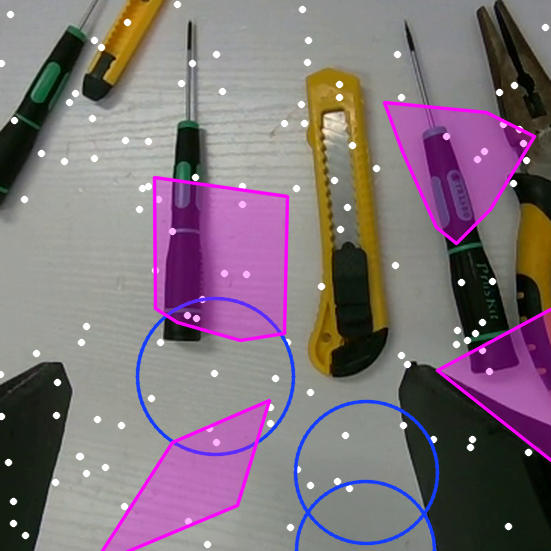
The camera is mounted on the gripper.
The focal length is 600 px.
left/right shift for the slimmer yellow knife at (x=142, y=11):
0.042 m left
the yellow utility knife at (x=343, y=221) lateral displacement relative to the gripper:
0.046 m right
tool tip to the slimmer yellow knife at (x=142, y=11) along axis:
0.192 m
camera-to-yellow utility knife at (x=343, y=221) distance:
0.245 m
